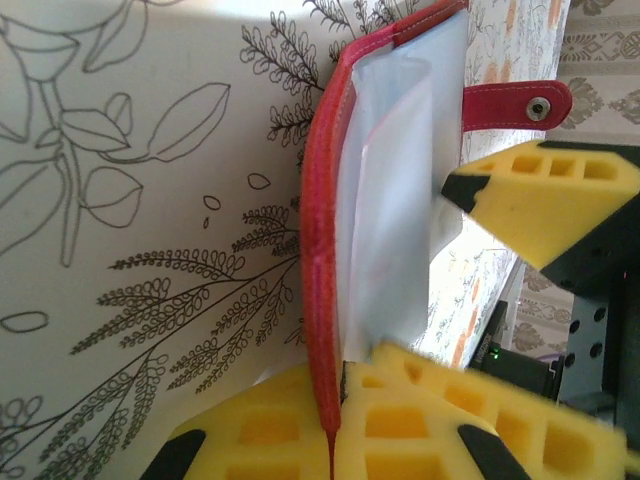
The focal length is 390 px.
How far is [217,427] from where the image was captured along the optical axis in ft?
0.21

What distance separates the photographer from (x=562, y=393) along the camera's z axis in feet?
0.50

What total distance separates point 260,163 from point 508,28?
0.23 meters

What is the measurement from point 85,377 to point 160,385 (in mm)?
16

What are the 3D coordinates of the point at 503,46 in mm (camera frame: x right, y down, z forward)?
(111, -119, 237)

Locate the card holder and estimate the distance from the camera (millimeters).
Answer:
[317,250], 68 millimeters

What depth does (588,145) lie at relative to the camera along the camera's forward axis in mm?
149

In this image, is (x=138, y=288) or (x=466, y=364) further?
(x=466, y=364)

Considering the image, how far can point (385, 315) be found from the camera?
130 mm

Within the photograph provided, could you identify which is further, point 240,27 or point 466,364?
point 466,364

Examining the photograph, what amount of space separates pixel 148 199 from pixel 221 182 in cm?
1.6

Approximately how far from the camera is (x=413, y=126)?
13.8 centimetres

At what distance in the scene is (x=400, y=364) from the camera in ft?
0.36

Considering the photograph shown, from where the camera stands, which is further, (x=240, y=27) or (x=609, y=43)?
(x=609, y=43)

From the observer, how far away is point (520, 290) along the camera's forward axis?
2.162 feet

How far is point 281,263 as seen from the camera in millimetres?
98

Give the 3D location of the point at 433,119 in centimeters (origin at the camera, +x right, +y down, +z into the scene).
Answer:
(4.2, -4.6, 14.7)

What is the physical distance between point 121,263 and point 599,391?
6.06 inches
